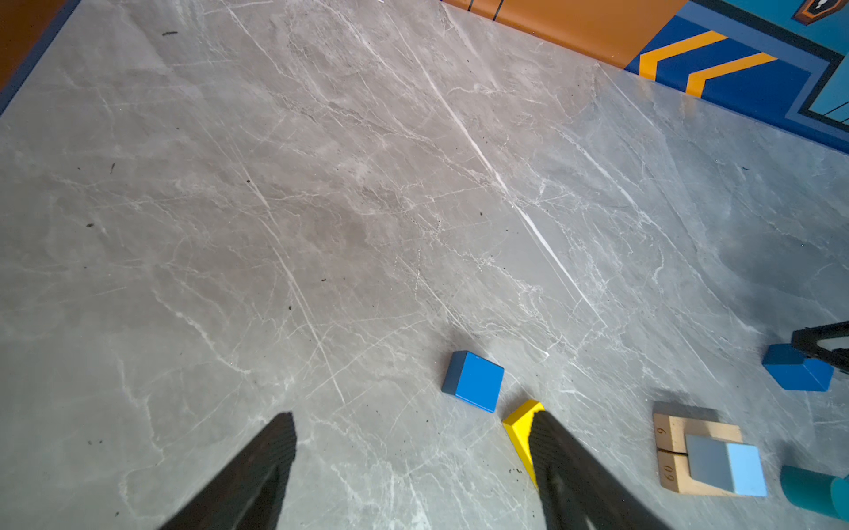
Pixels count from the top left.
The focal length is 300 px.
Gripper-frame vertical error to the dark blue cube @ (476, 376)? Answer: The gripper should go 7.1 cm down.
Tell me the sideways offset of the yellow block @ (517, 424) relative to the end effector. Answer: Maybe 7.7 cm to the right.
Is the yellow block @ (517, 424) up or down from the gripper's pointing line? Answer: Move the gripper down.
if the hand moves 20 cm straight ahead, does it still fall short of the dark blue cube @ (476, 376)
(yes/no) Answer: no
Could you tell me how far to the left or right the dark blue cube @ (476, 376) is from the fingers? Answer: Maybe 4.4 cm to the right.
